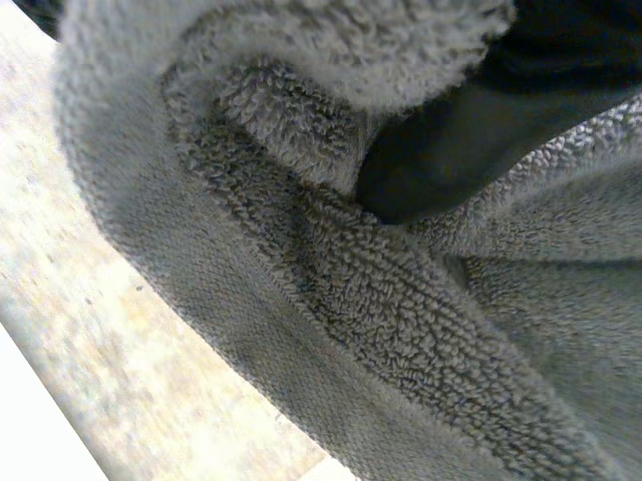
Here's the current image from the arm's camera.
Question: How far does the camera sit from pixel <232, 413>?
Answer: 688 mm

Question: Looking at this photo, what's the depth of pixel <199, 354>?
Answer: 685 mm

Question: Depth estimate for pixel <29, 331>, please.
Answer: 638 mm

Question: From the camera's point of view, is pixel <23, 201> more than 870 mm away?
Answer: no

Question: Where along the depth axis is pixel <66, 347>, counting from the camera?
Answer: 646 mm

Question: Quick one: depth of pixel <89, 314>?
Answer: 656 mm

